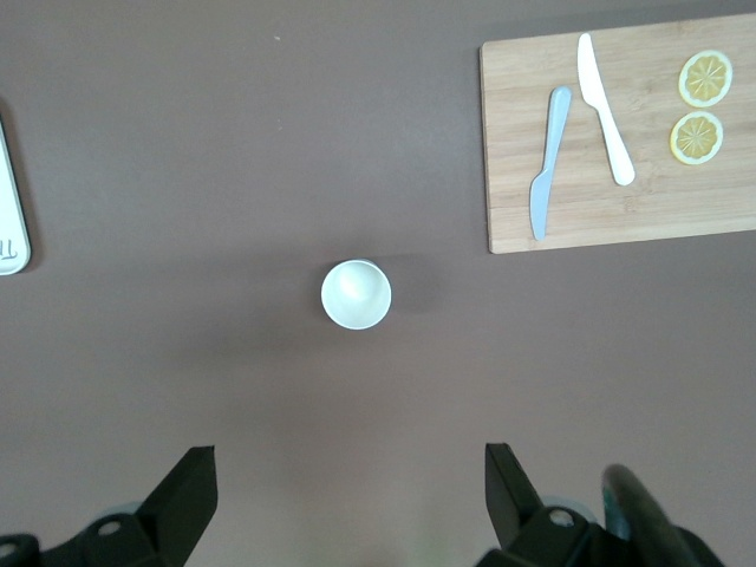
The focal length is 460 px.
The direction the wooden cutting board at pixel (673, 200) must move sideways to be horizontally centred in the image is left.
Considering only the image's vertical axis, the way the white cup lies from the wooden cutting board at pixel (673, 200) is down.
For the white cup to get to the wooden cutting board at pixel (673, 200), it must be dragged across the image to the right.
